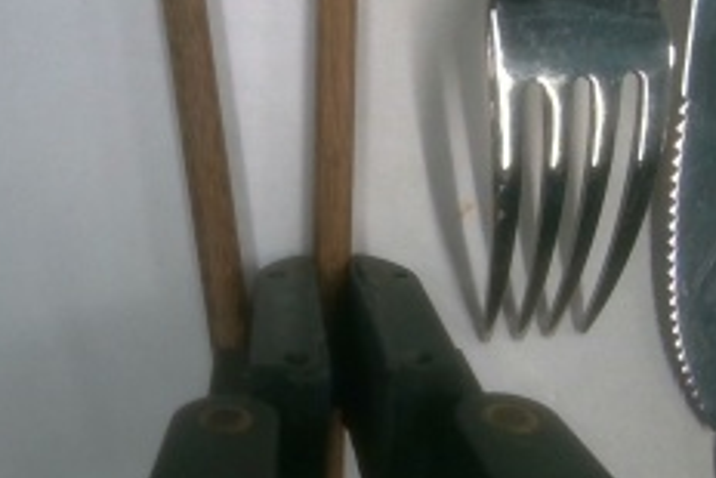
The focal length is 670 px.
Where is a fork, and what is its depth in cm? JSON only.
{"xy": [578, 26], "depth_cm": 8.6}
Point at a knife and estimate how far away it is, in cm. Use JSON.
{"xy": [705, 226], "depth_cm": 10.5}
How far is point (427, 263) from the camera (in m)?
0.107
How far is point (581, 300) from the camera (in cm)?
10.8
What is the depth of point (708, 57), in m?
0.098
